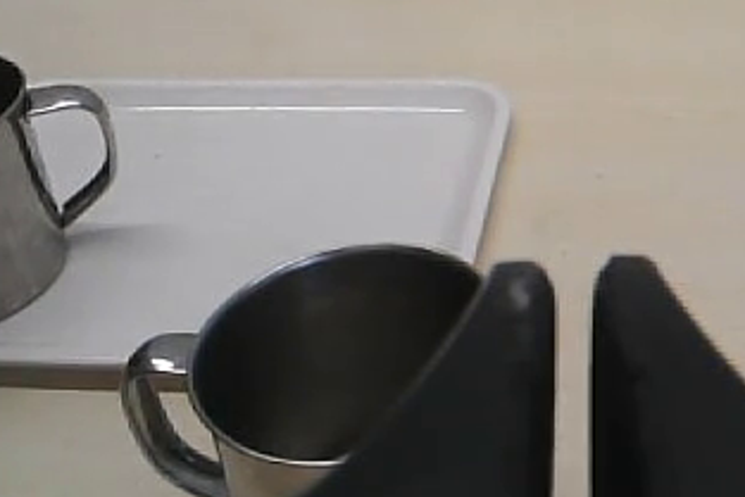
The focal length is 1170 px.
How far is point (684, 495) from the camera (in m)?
0.071
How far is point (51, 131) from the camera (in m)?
0.582
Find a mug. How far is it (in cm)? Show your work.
Location: (310, 355)
Edges: (158, 469), (435, 252)
Size in the image = √((435 - 158)² + (469 - 252)²) = 352 px
Physical size ≈ 10.0 cm
Distance = focal length × physical size / size in the image = 1170 × 10.0 / 352 = 33.2 cm
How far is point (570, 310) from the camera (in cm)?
11.7
